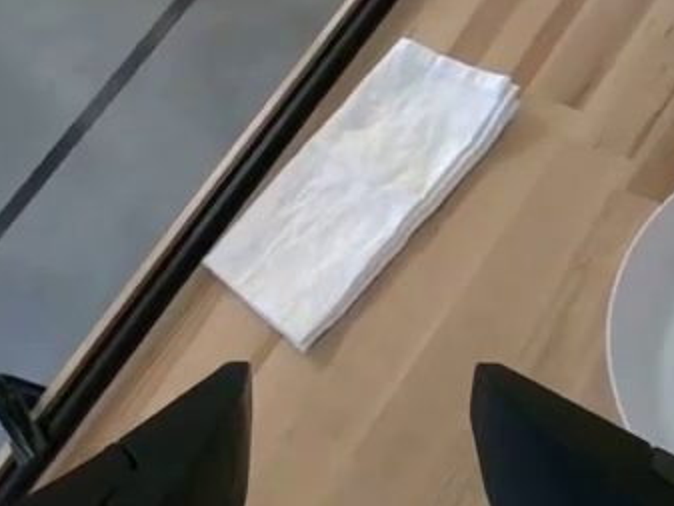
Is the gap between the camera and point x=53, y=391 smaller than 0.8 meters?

Yes.

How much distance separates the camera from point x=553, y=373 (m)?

0.386

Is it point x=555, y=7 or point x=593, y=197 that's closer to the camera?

point x=593, y=197

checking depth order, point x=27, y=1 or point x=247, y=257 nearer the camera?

point x=247, y=257

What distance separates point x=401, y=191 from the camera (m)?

0.460

